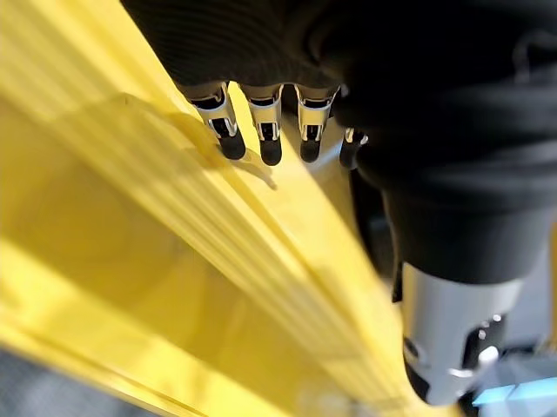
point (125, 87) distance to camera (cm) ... 14
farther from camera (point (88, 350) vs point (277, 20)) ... point (88, 350)
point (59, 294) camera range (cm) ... 15
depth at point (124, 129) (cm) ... 14
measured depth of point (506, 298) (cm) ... 6
